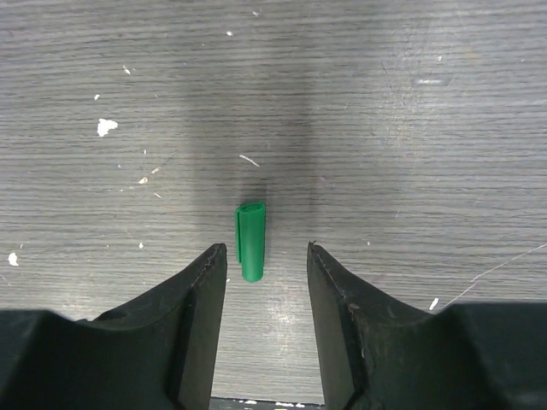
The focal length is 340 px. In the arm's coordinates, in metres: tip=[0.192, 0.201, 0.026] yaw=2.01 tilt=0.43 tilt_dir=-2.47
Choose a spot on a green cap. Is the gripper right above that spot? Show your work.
Green cap: pixel (249, 213)
Where the gripper would land: (266, 235)
Offset right in the picture ≈ -0.007 m
Offset up in the picture ≈ 0.014 m
Picture right, in the arm's axes = (cos(yaw), sin(yaw)) = (cos(2.01), sin(2.01)) = (-0.425, 0.905)
Picture up, in the arm's axes = (-sin(yaw), cos(yaw)) = (-0.905, -0.425)
Move = offset right · picture right + offset up · picture up = -0.007 · (-0.425, 0.905) + 0.014 · (-0.905, -0.425) = (-0.010, -0.012) m
Target = tip + move = (0.192, 0.201) + (-0.010, -0.012) = (0.182, 0.189) m
Length of the move = √((-0.010)² + (-0.012)²) = 0.016 m
Lined up (within 0.02 m)? 0.016 < 0.02, so yes
